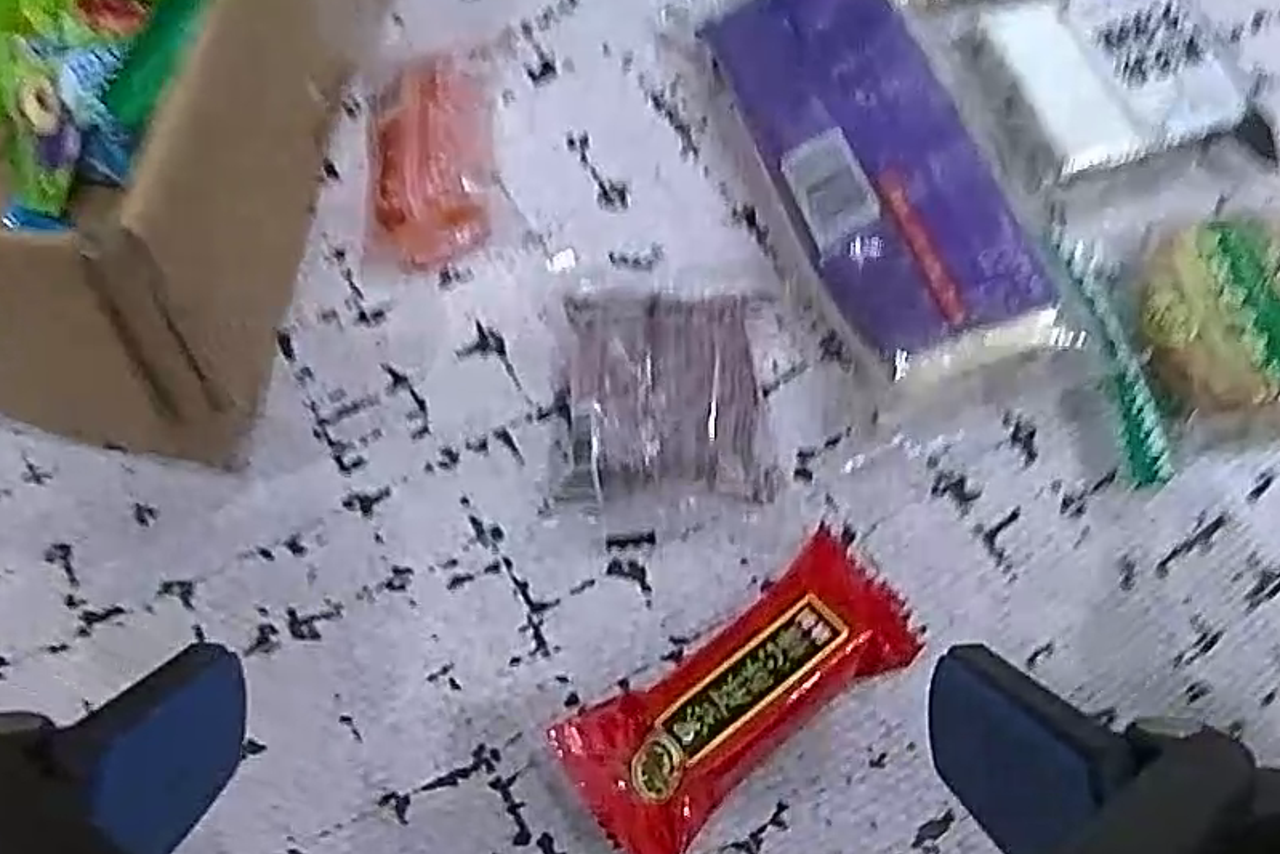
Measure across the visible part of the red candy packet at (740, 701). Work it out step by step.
Physical span ≈ 6.8 cm
Opposite edges: (591, 810), (892, 591)
Apparent span = √((892 - 591)² + (810 - 591)²) = 372 px
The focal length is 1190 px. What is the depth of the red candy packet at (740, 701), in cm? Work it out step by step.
Depth = focal length × physical span / apparent span = 1190 × 6.8 / 372 = 21.8 cm
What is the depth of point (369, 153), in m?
0.285
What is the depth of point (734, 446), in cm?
23.0
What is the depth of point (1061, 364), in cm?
22.2
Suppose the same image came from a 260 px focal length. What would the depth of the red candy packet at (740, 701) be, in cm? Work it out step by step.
Depth = focal length × physical span / apparent span = 260 × 6.8 / 372 = 4.8 cm
